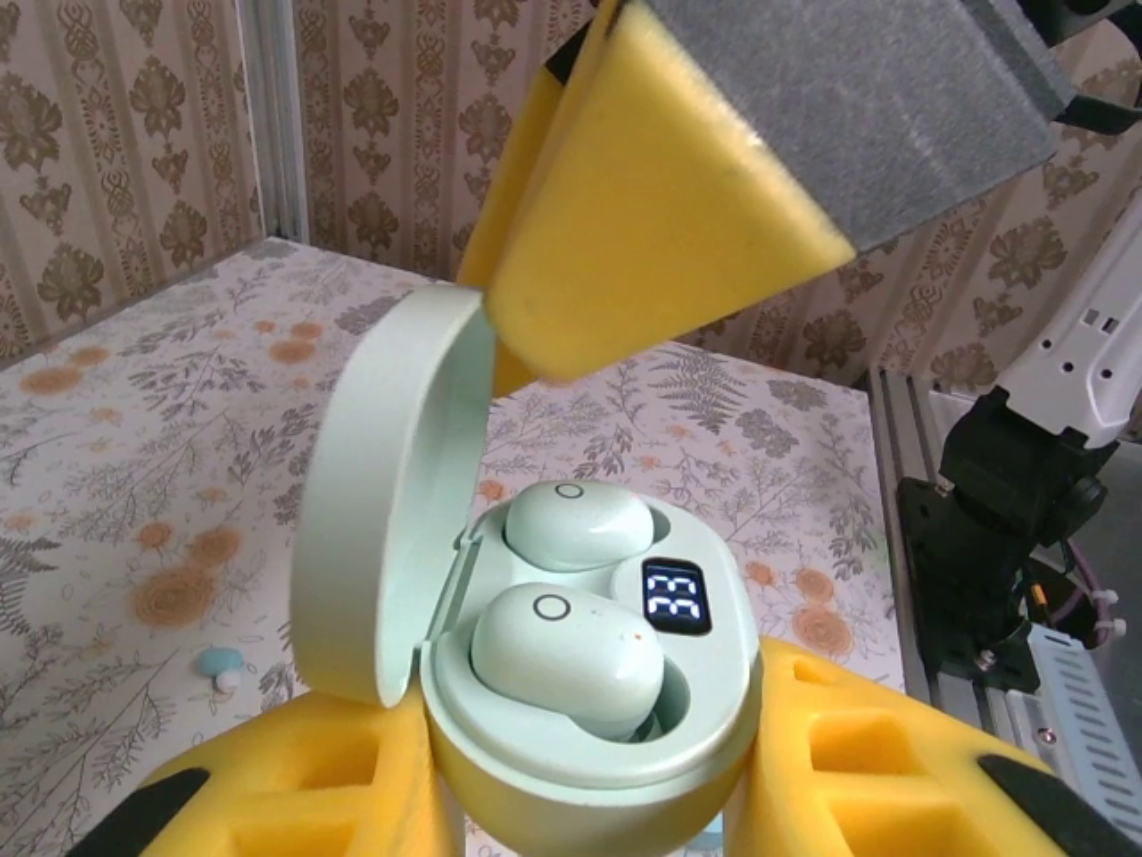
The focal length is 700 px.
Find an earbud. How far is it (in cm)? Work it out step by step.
Location: (561, 650)
Opposite edges: (481, 616), (659, 691)
Size in pixels = √((659 - 481)² + (691 - 616)²) = 193 px
Actual size ≈ 2.0 cm
Depth = focal length × actual size / size in pixels = 700 × 2.0 / 193 = 7.3 cm
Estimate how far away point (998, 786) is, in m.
0.07
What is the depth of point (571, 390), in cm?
64.5
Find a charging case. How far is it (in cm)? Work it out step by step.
Location: (596, 804)
Opposite edges: (325, 419), (715, 814)
Size in pixels = √((715 - 325)² + (814 - 419)²) = 555 px
Actual size ≈ 5.6 cm
Depth = focal length × actual size / size in pixels = 700 × 5.6 / 555 = 7.1 cm
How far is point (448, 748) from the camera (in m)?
0.07
